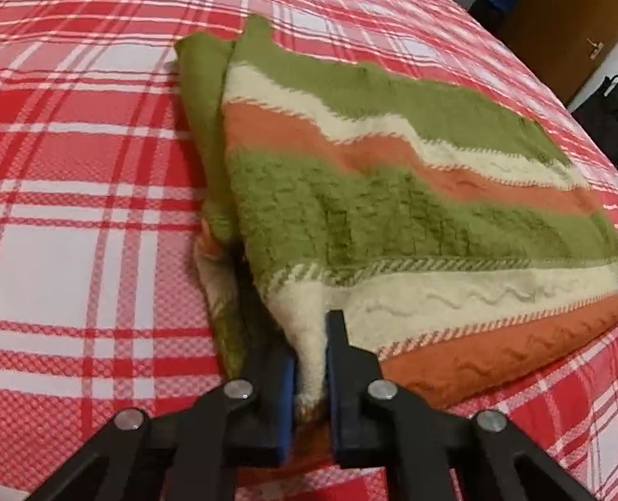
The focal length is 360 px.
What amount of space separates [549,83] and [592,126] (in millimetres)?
513

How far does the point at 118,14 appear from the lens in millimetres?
226

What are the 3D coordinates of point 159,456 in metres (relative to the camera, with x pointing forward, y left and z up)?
(0.063, 0.032, -0.046)

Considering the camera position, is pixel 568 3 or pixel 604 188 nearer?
pixel 604 188

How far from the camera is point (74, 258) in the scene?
114 millimetres

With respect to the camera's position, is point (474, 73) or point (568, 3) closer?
point (474, 73)

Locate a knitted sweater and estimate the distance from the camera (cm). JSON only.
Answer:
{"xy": [409, 207], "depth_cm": 15.9}

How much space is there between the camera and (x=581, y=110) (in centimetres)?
171.1

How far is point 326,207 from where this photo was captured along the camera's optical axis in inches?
5.41

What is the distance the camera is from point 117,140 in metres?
0.152

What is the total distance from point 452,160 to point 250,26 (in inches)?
6.79

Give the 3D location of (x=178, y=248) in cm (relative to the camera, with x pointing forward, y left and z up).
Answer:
(13.4, 5.1, 0.0)

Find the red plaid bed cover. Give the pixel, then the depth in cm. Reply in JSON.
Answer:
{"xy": [31, 184], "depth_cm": 12.1}

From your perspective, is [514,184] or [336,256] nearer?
[336,256]

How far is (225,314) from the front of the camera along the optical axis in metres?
0.120

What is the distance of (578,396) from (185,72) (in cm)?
31.1

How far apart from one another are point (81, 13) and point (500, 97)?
53.7cm

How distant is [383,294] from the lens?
0.140m

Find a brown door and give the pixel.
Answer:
[583, 10]

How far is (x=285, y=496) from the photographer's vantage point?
3.83 inches
